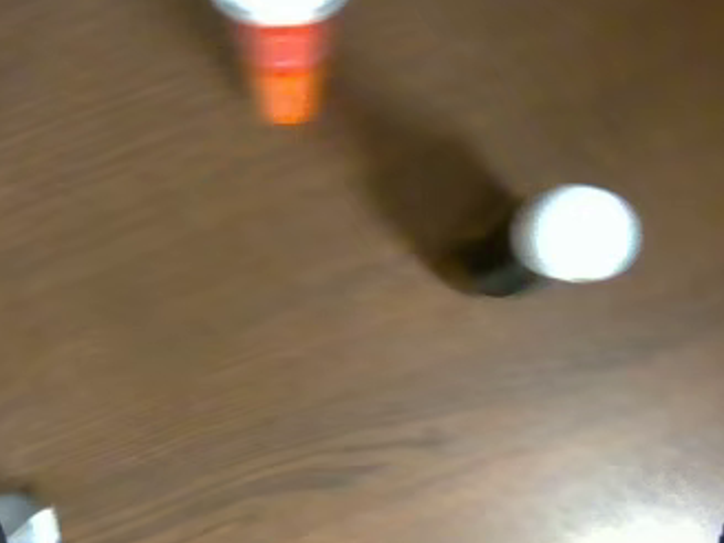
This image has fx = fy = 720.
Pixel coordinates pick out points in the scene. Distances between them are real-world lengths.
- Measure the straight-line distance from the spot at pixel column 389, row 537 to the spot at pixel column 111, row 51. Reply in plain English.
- I'd say 10.2 inches.
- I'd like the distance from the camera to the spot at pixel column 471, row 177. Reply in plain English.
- I'd estimate 13.4 inches.
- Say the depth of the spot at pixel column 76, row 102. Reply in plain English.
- 12.8 inches or so.
